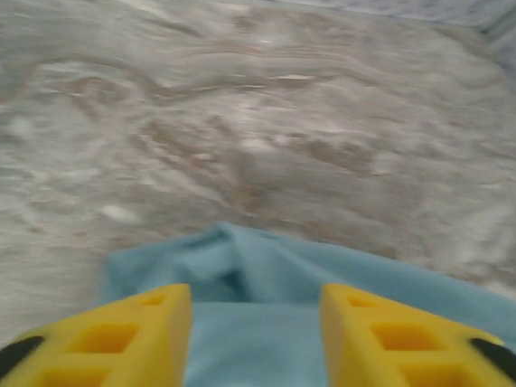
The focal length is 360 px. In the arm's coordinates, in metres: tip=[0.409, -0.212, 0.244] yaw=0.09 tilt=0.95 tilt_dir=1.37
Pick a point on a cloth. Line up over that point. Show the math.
Cloth: at (257, 280)
Spot straight below the gripper: (149, 327)
Offset right in the image ≈ 0.076 m
Offset up in the image ≈ 0.035 m
Image right, in the arm's axes = (cos(yaw), sin(yaw)) = (cos(0.09), sin(0.09)) = (0.996, 0.090)
Image up, in the arm's axes = (-sin(yaw), cos(yaw)) = (-0.090, 0.996)
Move = offset right × image right + offset up × image up = 0.076 × (0.996, 0.090) + 0.035 × (-0.090, 0.996) = (0.073, 0.042) m
New position = tip + move = (0.409, -0.212) + (0.073, 0.042) = (0.482, -0.170) m
Distance to move = √(0.073² + 0.042²) = 0.084 m
Lined up already (within 0.02 m)? 0.084 ≥ 0.02, so no
